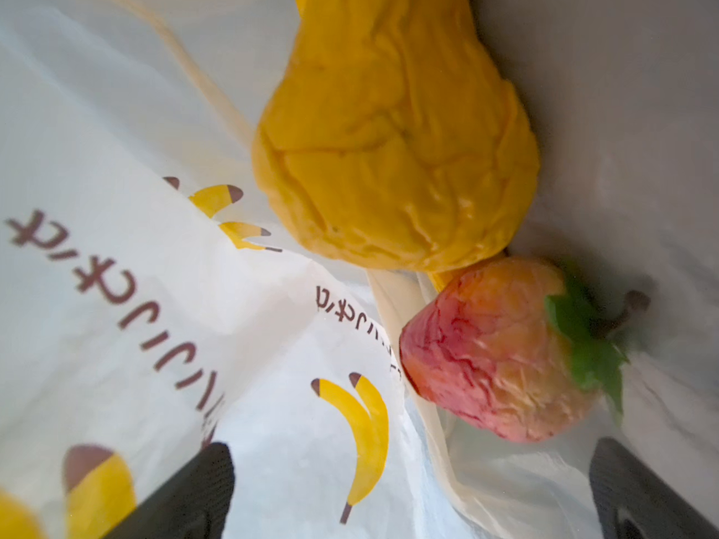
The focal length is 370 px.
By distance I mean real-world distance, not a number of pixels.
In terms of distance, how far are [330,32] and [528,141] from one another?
0.148 feet

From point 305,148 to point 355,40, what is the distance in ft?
0.069

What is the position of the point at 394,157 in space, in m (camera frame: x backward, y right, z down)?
(-0.069, 0.007, -0.020)

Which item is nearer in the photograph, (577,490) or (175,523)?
(175,523)

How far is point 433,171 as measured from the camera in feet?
0.230

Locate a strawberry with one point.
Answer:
[490,353]

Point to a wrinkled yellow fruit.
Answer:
(392, 129)

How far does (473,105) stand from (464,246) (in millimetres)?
27

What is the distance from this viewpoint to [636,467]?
7.5 centimetres

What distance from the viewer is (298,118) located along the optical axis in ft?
0.238

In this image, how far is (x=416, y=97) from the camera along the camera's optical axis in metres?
0.068

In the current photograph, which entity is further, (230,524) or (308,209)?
(230,524)

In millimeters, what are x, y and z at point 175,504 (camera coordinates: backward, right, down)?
(-80, -35, 43)

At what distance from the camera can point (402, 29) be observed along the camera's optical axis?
66 millimetres

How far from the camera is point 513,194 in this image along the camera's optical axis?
75 millimetres

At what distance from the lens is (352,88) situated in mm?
69

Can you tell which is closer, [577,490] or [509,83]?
[509,83]

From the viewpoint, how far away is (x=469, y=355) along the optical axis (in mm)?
94
